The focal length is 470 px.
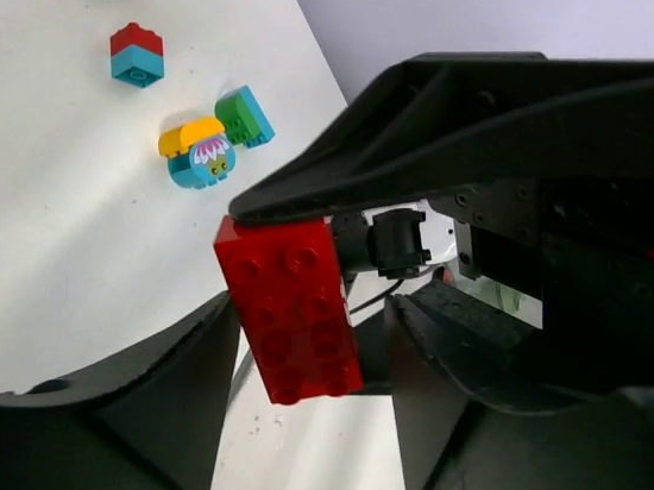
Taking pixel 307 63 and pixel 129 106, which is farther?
pixel 307 63

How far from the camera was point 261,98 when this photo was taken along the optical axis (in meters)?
0.57

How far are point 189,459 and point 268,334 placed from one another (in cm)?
5.4

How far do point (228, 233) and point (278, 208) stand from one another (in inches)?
0.64

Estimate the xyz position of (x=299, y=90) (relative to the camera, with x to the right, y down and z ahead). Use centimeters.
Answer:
(-3.9, -21.5, 65.0)

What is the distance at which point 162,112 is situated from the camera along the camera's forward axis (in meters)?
0.44

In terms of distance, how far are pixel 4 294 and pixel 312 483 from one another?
0.42m

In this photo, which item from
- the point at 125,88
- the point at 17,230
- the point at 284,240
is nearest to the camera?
the point at 284,240

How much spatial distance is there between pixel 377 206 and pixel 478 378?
0.06 metres

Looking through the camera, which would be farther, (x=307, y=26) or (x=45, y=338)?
(x=307, y=26)

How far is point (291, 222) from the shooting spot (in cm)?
13.1

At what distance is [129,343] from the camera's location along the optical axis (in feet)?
1.25

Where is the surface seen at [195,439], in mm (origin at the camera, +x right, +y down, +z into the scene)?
(-27, 40, 96)

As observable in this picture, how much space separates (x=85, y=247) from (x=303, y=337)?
0.931 feet

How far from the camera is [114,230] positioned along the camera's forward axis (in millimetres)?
384

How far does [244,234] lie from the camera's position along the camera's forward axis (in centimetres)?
12.9

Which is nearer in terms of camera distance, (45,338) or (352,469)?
(45,338)

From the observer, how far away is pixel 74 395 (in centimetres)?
6.7

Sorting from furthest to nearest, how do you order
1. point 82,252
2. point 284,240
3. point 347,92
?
point 347,92
point 82,252
point 284,240

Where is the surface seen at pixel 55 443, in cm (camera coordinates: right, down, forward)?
(-2.9, 2.1, 4.9)

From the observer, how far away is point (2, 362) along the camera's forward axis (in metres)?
0.30

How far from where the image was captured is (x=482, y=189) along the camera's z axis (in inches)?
6.32

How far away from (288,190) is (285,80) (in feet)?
1.76
